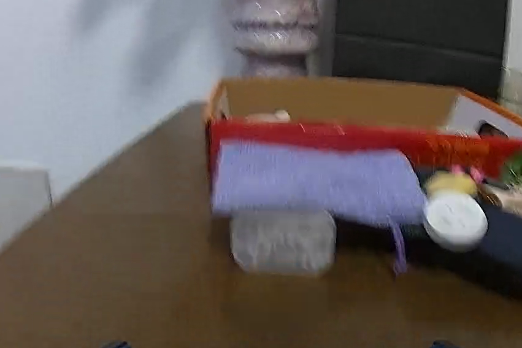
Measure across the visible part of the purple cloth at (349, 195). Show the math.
Physical size ~ 14.9 cm
Edge pixels: (217, 156), (422, 217)
Size in the image = sqrt((422 - 217)**2 + (217 - 156)**2) = 214 px
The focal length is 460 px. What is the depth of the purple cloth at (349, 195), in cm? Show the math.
Depth = focal length * physical size / size in the image = 460 * 14.9 / 214 = 32.0 cm
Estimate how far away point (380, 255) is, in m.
0.318
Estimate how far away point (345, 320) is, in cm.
25.4
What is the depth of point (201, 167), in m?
0.467
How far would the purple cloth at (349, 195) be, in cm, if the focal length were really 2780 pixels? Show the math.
Depth = focal length * physical size / size in the image = 2780 * 14.9 / 214 = 193.6 cm
